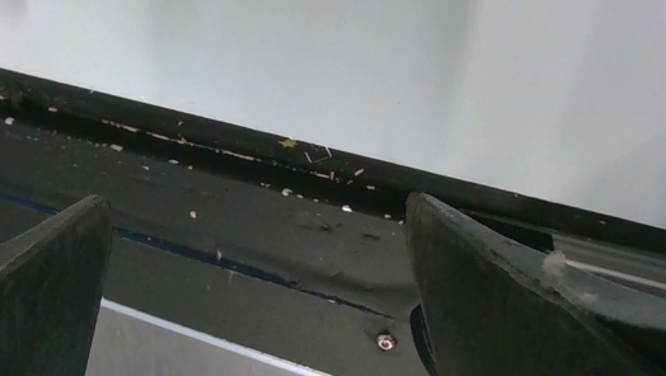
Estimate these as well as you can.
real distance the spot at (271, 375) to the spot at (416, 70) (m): 0.221
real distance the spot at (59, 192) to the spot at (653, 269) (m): 0.324
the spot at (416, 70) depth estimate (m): 0.246
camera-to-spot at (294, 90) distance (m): 0.263
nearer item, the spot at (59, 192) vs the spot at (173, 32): spot at (173, 32)
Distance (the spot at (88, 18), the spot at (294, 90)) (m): 0.117
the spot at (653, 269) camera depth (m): 0.272
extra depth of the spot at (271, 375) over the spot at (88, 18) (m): 0.092
